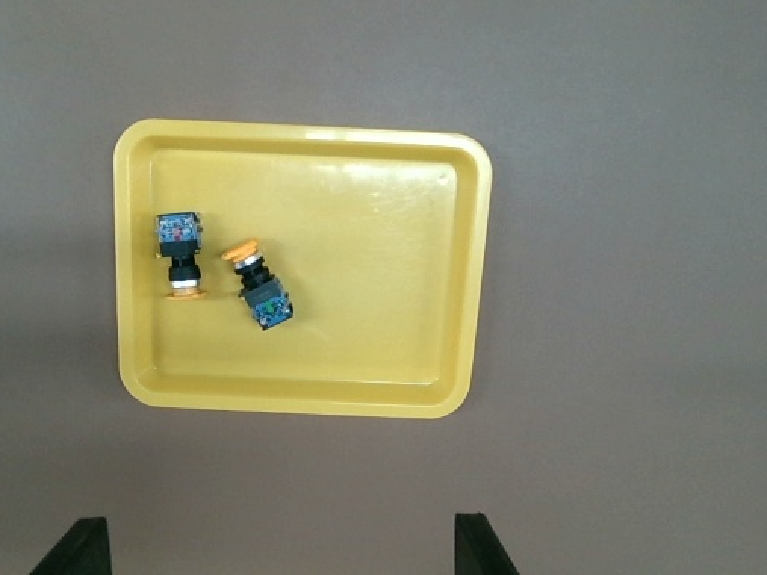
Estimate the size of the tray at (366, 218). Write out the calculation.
Real size ≈ 33.1 cm
Edges: (116, 261), (480, 277)
Size in pixels = √((480 − 116)² + (277 − 261)²) = 364 px
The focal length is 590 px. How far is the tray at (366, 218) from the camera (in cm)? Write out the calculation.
Depth = focal length × real size ÷ size in pixels = 590 × 33.1 ÷ 364 = 53.7 cm
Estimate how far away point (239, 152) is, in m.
0.534
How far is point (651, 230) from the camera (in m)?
0.545
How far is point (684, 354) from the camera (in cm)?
57.0
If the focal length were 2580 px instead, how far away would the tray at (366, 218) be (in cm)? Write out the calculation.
Depth = focal length × real size ÷ size in pixels = 2580 × 33.1 ÷ 364 = 234.6 cm
